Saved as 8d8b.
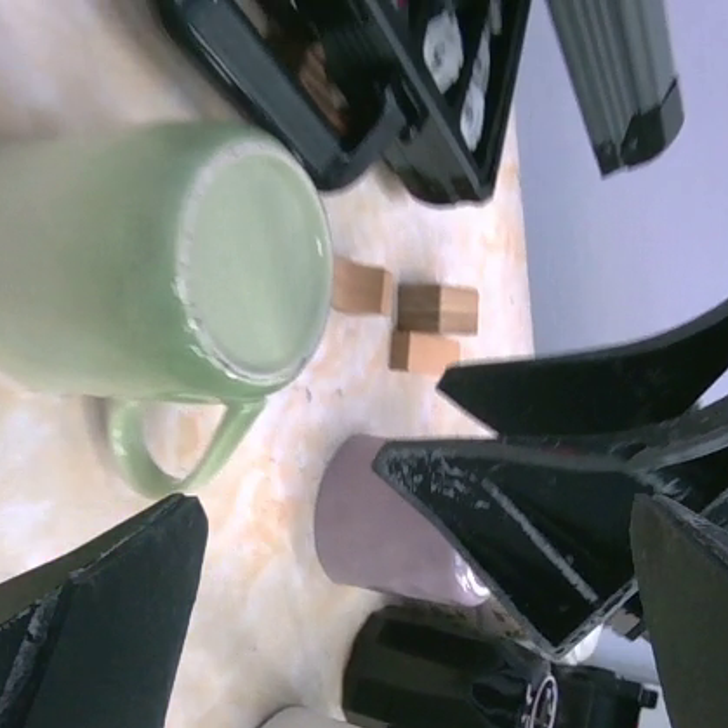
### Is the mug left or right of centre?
Left.

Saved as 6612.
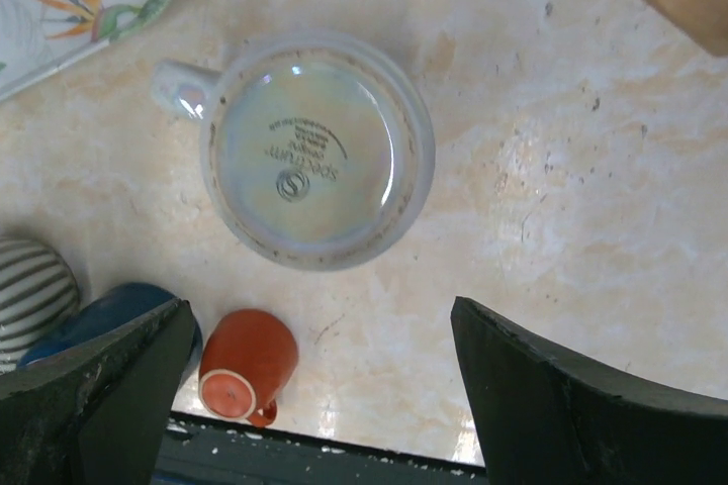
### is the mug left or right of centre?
Left.

